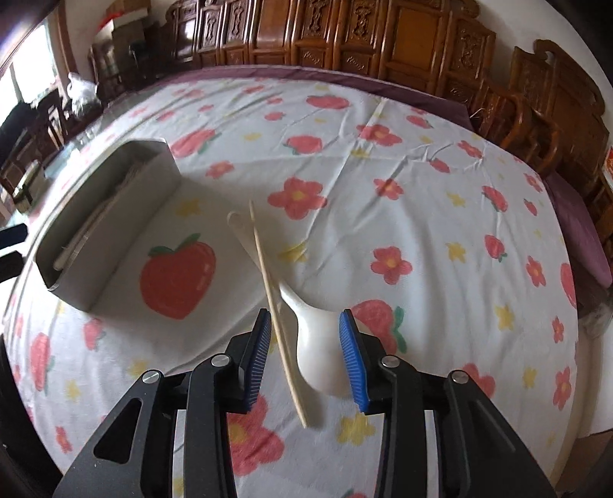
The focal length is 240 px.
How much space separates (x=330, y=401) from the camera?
0.450ft

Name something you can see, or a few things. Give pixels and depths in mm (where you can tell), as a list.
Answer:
- white spoon (318, 344): 138 mm
- metal tray (111, 215): 163 mm
- pale chopstick (273, 308)
- bench (415, 41)
- flowered tablecloth (383, 160): 265 mm

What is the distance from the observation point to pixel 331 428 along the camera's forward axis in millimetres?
127

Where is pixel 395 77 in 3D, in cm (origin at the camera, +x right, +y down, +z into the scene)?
(39.7, -79.4, 75.2)

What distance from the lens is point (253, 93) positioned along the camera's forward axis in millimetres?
390

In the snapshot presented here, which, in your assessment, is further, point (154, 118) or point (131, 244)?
point (154, 118)

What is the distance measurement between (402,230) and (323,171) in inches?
4.30

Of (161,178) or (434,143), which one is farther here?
(434,143)

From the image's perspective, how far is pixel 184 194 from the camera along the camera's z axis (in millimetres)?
236

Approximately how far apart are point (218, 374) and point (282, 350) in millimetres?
91

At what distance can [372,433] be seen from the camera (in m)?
0.124

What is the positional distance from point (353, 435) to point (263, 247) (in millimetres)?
163

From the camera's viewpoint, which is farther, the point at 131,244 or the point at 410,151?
the point at 410,151

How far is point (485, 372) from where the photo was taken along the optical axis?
137 millimetres

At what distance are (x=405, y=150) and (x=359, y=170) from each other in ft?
0.306

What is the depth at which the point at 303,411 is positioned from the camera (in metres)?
0.133

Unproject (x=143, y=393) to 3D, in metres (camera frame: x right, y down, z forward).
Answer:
(-0.053, 0.044, 0.054)

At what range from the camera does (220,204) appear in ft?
0.741
